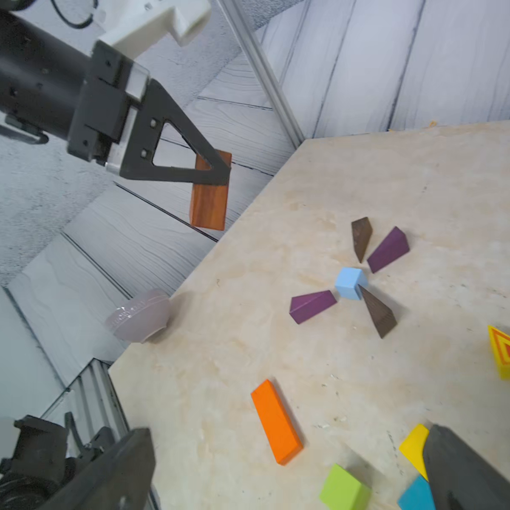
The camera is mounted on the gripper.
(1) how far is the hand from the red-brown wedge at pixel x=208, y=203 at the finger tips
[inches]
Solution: 7.0
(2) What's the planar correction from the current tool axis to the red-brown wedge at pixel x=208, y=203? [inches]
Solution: left 2.7 and up 1.2
